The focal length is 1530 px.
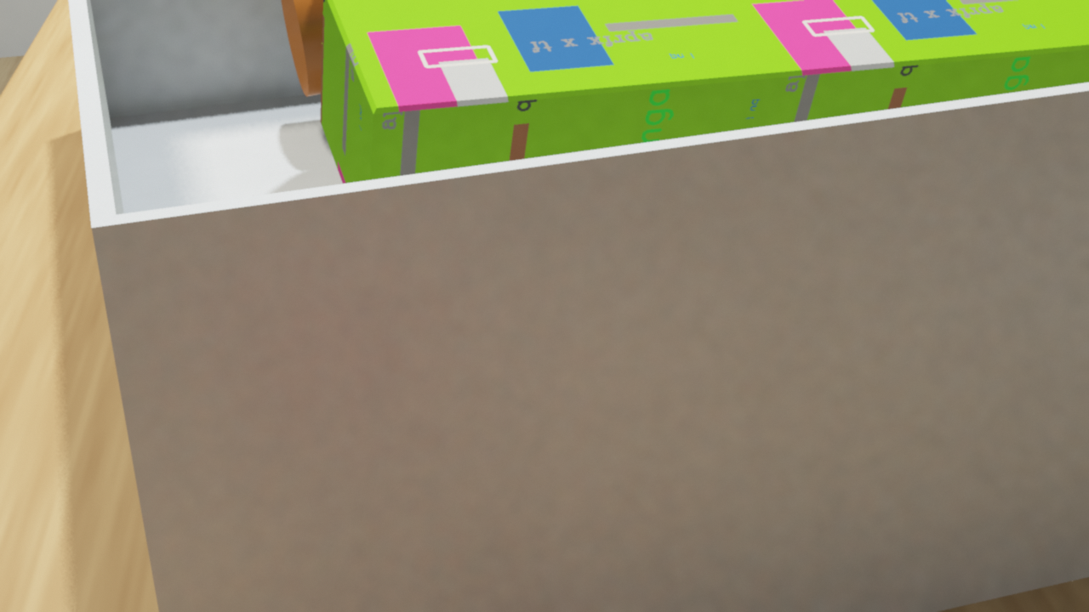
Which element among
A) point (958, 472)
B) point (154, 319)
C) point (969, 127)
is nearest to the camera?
point (154, 319)

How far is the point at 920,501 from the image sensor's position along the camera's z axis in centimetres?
32.7

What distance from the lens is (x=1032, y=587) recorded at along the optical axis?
34.9 centimetres

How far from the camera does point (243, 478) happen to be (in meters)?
0.276

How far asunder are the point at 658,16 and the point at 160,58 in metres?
0.360

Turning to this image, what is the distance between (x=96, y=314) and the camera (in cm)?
48.5

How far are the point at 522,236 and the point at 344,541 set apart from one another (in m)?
0.068

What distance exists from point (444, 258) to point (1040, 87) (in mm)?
156

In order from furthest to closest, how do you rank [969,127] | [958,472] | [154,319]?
[958,472], [969,127], [154,319]

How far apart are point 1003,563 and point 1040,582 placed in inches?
0.53

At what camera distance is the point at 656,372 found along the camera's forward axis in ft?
0.959

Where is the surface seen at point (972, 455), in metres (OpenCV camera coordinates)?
(0.091, 0.032, 0.326)

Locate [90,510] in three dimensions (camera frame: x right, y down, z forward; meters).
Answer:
(-0.115, 0.052, 0.387)

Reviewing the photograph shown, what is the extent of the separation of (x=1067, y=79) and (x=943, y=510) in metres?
0.102

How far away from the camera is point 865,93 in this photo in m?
0.329

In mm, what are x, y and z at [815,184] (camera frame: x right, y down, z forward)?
(50, -23, 285)

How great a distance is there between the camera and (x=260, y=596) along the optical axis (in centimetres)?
28.8

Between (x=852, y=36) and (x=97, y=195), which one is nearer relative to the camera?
(x=97, y=195)

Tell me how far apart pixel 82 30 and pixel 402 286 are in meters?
0.127

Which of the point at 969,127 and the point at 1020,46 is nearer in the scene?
the point at 969,127

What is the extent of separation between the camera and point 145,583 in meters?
0.360

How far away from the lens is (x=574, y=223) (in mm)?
273

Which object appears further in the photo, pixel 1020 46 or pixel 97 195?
pixel 1020 46
